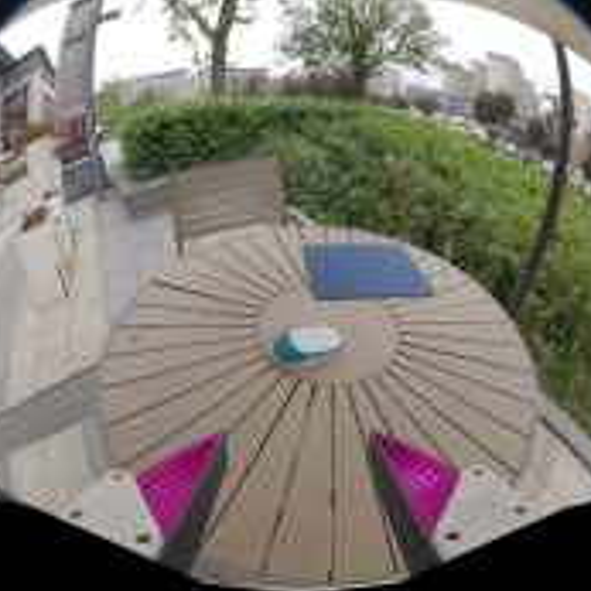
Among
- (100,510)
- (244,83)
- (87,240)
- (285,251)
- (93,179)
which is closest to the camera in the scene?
(100,510)

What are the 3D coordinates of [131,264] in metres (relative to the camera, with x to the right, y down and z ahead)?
(-1.277, -0.266, 2.079)

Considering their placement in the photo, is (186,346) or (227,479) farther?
(186,346)

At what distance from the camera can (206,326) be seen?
0.487 metres

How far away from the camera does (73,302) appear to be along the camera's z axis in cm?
172.6

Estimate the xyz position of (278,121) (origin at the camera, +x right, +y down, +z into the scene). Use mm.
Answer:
(-220, -2192, 3276)

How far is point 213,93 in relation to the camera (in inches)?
144.80

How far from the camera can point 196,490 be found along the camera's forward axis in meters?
0.088

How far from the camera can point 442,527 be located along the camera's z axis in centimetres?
5.8

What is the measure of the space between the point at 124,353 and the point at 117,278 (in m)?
1.854

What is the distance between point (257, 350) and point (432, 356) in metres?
0.276

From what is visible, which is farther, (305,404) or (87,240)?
(87,240)

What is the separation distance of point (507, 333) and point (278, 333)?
0.445 m

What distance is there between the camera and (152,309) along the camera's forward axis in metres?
0.521

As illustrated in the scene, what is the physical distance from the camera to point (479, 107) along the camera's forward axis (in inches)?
142.03

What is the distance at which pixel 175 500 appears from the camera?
3.19 inches

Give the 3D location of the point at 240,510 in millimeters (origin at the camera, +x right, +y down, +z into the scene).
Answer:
(-60, 227, 254)

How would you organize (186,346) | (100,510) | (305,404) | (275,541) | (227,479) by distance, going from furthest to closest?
(186,346)
(305,404)
(227,479)
(275,541)
(100,510)

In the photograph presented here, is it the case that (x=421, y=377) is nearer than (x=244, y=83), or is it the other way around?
(x=421, y=377)

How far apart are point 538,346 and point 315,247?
1271mm

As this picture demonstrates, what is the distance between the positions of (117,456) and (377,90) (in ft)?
20.379

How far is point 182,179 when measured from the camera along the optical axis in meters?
1.037

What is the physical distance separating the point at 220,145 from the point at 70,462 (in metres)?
3.350
